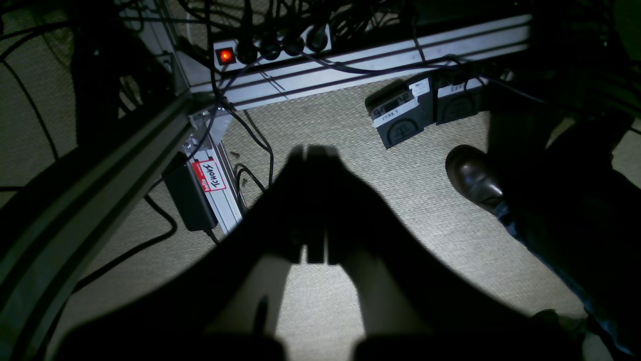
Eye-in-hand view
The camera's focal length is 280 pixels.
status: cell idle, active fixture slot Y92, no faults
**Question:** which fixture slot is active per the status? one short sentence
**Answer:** The active fixture slot is Y92.

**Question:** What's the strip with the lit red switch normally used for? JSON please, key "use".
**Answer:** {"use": "supplying mains power to several plugged-in devices"}

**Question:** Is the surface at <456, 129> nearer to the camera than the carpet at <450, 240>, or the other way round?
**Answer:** surface at <456, 129>

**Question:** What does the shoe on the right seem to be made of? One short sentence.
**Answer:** It looks like shiny dark brown leather.

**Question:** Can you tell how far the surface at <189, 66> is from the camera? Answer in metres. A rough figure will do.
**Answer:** 0.47

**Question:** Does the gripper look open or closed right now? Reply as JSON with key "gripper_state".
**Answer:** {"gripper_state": "closed"}

